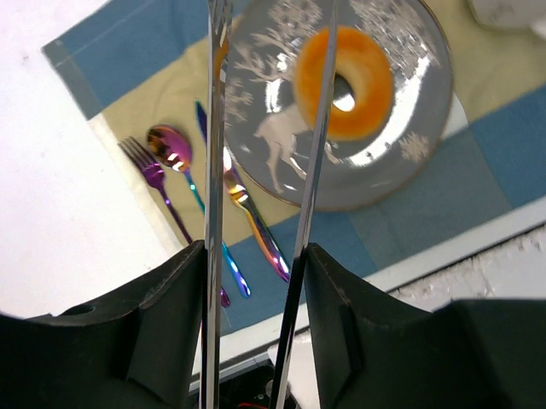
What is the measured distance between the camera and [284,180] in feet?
1.083

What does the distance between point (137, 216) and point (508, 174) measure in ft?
1.256

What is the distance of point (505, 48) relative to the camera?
0.286 metres

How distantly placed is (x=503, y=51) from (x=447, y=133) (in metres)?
0.080

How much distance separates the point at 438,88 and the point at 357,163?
94 mm

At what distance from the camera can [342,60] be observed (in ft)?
0.895

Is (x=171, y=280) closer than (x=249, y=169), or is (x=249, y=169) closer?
(x=171, y=280)

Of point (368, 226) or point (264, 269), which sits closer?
point (368, 226)

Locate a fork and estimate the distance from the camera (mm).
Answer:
[154,182], 363 mm

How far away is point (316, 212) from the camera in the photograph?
34.2 centimetres

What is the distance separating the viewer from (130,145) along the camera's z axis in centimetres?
35.6

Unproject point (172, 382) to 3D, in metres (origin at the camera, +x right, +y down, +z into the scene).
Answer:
(-0.028, 0.050, 0.096)

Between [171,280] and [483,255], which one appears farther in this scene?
[483,255]

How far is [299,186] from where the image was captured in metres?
0.329

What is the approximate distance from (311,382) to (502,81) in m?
0.369

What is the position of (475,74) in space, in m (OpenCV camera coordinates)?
(0.183, -0.120, 0.293)

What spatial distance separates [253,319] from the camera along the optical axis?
384mm

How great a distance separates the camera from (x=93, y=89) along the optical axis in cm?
35.1
